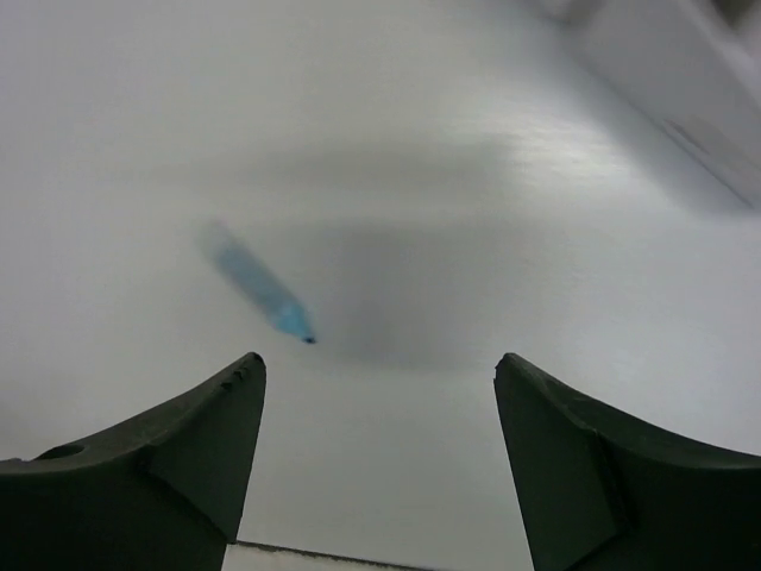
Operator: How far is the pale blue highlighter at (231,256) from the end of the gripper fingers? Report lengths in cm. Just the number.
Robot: 19.7
